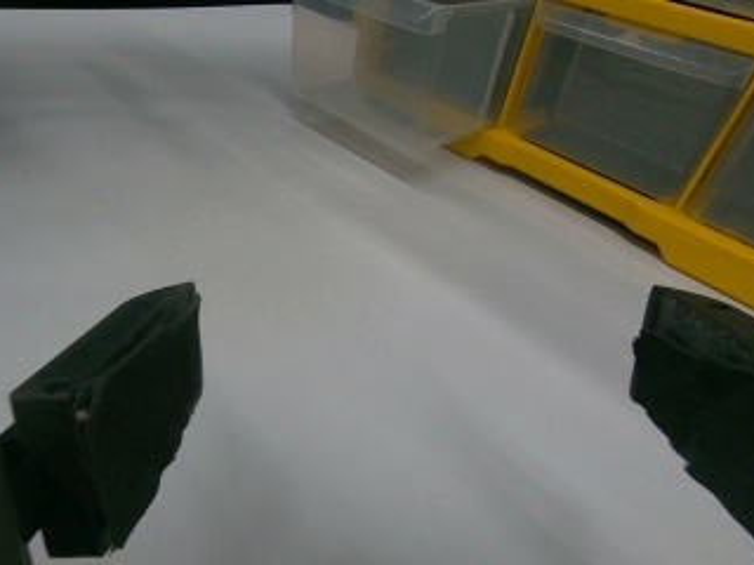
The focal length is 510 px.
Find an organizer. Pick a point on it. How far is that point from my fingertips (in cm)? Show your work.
Where the fingertips would meet: pixel (404, 312), depth: about 11.2 cm
Organizer: pixel (630, 100), depth: about 28.0 cm
Forward = object depth - fingertip depth = 28.0 - 11.2 = 16.8 cm
Right of the fingertips: about 13.8 cm
Down from the fingertips: about -10.7 cm
Straight-line distance = sqrt(forward^2 + right^2 + down^2) = sqrt(16.8^2 + 13.8^2 + (-10.7)^2) = 24.2 cm
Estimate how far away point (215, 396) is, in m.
0.173
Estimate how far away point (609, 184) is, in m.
0.301
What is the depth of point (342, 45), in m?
0.300
